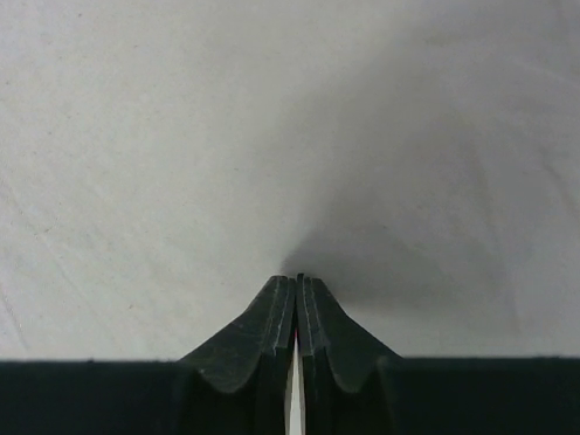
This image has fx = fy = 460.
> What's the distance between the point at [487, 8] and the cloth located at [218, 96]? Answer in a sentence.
I get 79 mm.
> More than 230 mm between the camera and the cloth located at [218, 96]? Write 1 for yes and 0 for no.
0
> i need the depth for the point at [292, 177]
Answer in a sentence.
It's 145 mm away.
